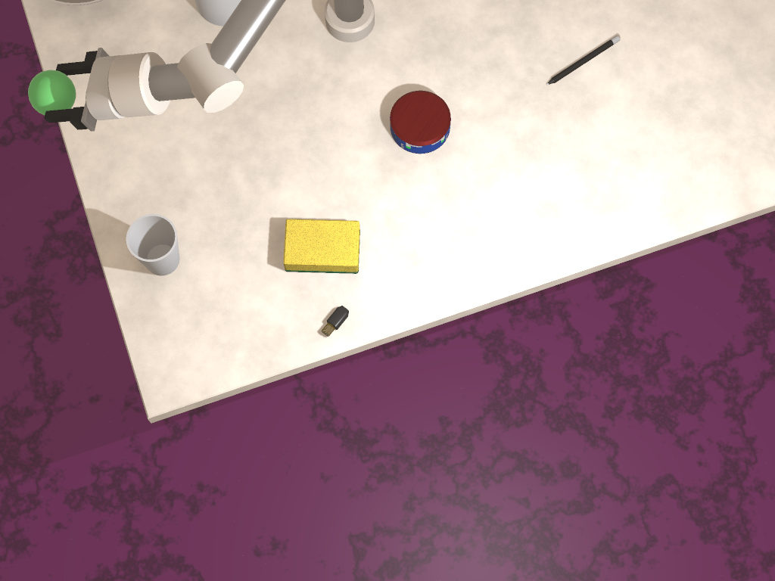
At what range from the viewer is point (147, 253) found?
183.1 cm

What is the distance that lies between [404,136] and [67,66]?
18.53 inches

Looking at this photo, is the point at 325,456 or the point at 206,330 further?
the point at 325,456

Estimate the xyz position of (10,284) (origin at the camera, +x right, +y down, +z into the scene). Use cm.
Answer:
(-74.6, -1.1, 265.0)

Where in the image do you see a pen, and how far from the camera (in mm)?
(584,60), 1915 mm

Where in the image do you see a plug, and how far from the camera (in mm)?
(335,320), 1788 mm

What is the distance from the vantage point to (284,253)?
70.83 inches

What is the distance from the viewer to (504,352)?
8.521 ft

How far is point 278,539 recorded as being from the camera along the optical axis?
2486 millimetres

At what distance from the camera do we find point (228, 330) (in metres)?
1.800

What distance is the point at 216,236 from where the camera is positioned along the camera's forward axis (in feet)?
6.047

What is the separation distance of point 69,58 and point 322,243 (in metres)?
0.478

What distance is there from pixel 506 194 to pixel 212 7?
0.496 meters

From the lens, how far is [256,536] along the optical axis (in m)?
2.488

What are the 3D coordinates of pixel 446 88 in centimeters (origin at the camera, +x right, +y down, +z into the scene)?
(8.4, -28.8, 191.2)

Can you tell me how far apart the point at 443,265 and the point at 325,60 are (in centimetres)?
35.4

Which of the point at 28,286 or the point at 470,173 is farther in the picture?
the point at 28,286

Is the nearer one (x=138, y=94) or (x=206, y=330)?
(x=138, y=94)

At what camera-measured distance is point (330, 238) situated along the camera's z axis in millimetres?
1804
